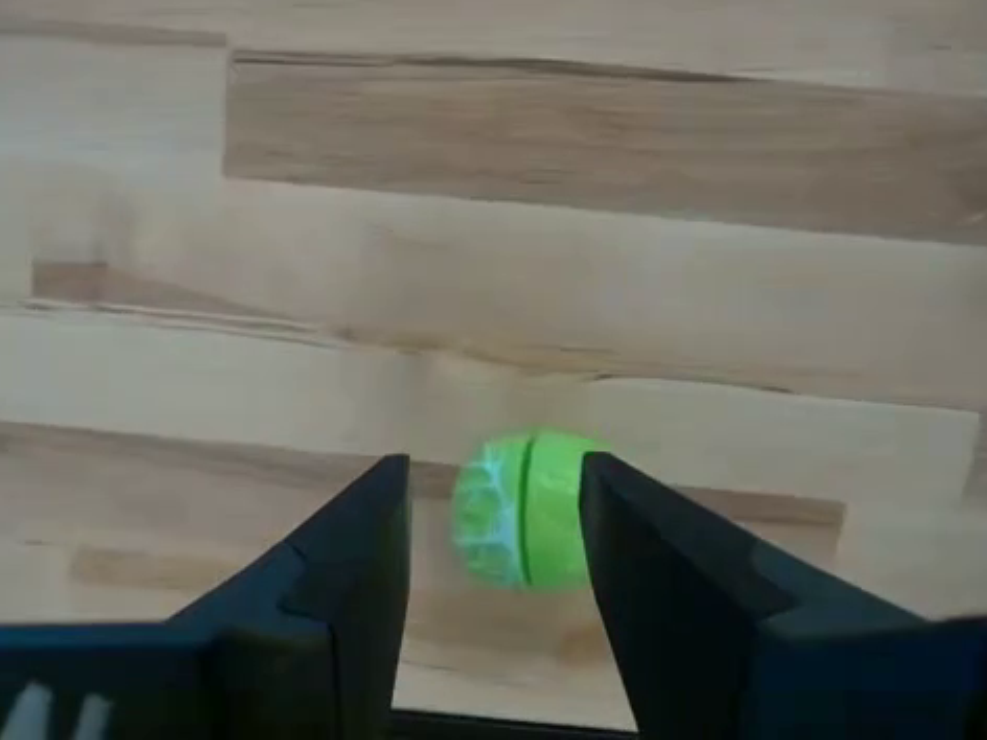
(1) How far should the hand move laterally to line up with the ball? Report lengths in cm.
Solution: 1.1 centimeters to the right
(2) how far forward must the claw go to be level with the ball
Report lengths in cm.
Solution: roughly 6.9 centimeters
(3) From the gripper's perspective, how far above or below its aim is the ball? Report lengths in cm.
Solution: 5.8 centimeters down
